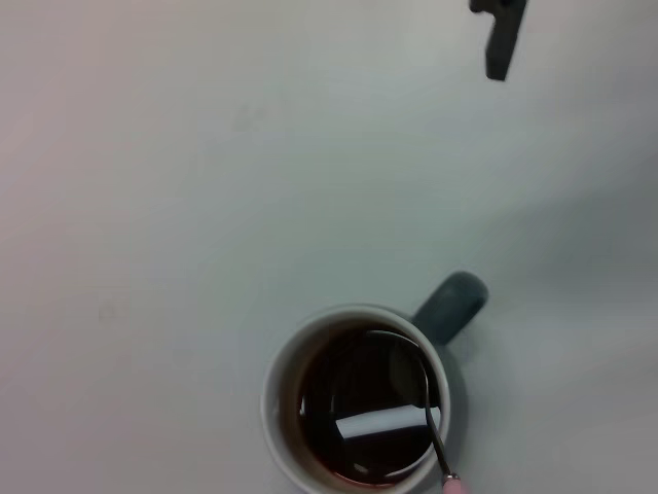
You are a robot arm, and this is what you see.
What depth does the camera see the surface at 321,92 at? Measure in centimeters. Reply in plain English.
The surface at 321,92 appears at a camera distance of 38.8 cm.
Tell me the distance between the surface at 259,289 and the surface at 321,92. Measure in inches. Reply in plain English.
A straight line from the surface at 259,289 to the surface at 321,92 would be 5.0 in long.
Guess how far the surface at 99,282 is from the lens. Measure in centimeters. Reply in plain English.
In camera coordinates, the surface at 99,282 has a depth of 39.0 cm.
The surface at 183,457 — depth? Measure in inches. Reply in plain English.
The surface at 183,457 lies at roughly 13.9 in from the camera.
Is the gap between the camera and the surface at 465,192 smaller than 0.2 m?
nope
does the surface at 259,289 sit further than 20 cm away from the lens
yep
